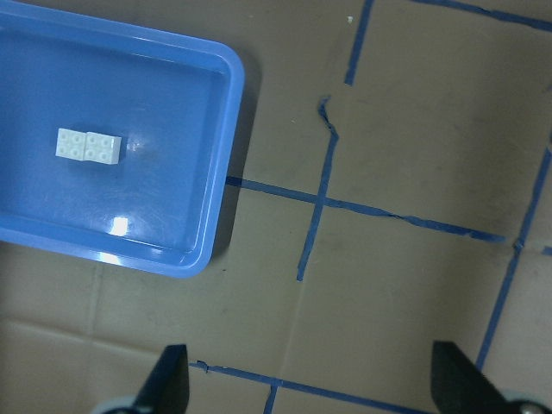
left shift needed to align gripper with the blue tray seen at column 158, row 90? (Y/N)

Y

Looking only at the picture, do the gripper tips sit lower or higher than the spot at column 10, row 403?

higher

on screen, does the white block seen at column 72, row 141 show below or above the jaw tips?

above

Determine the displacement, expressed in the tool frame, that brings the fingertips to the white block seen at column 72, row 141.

24.9 cm to the left, 9.9 cm up and 31.2 cm forward

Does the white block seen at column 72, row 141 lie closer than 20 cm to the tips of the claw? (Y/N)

N

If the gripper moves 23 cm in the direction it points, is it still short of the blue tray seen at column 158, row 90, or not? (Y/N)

Y

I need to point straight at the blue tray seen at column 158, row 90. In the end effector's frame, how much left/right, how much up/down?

15.2 cm to the left and 15.9 cm up

